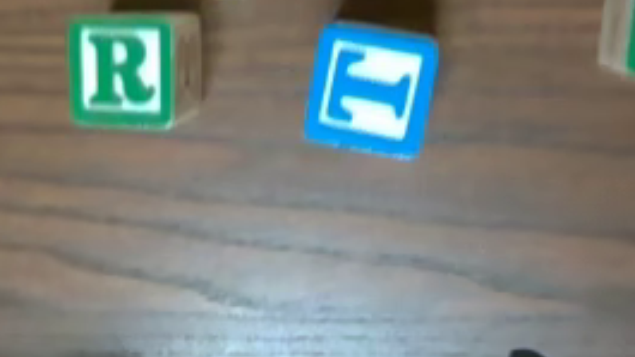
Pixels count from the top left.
### width of the blue cube near (377, 63)? (in m) Round it. Digits only.
0.03

### Depth reading at the blue cube near (377, 63)? (in m) Round it. Digits only.
0.20

